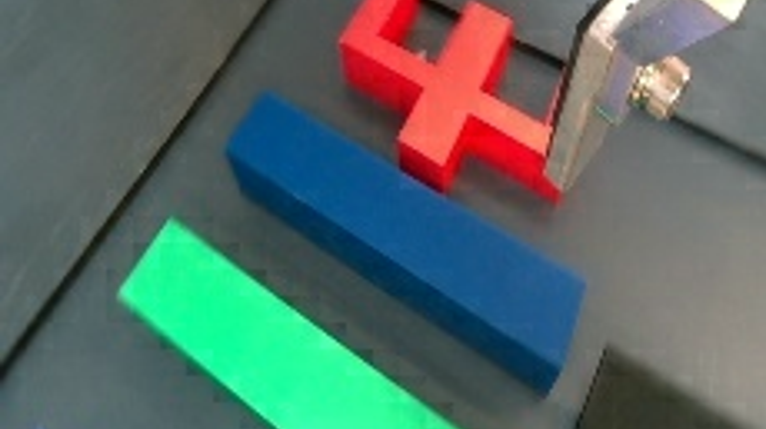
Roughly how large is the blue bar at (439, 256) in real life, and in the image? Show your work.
Physical size ≈ 19.6 cm
Edges: (239, 126), (568, 340)
Apparent size = √((568 - 239)² + (340 - 126)²) = 392 px
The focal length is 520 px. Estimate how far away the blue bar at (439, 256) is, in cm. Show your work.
Depth = focal length · physical size / apparent size = 520 · 19.6 / 392 = 26.0 cm
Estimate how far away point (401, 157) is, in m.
0.313
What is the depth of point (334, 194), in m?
0.279
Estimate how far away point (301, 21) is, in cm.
38.5
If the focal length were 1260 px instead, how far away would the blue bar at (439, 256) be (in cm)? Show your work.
Depth = focal length · physical size / apparent size = 1260 · 19.6 / 392 = 63.0 cm
